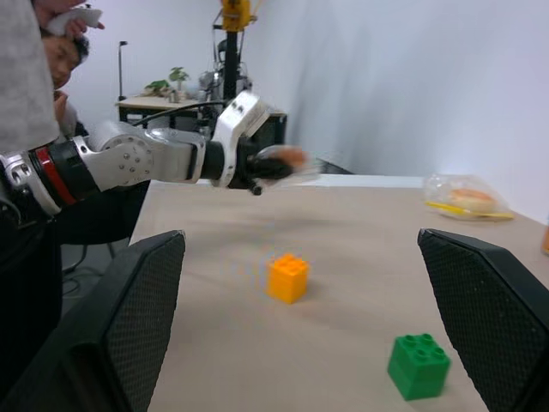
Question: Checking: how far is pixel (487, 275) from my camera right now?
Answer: approximately 7.0cm

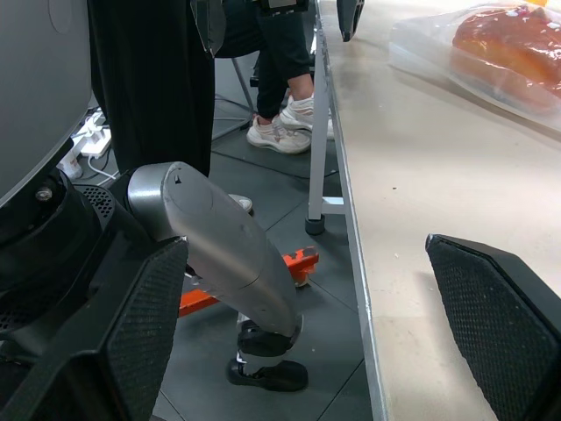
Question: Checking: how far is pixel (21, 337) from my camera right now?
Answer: approximately 19.2cm

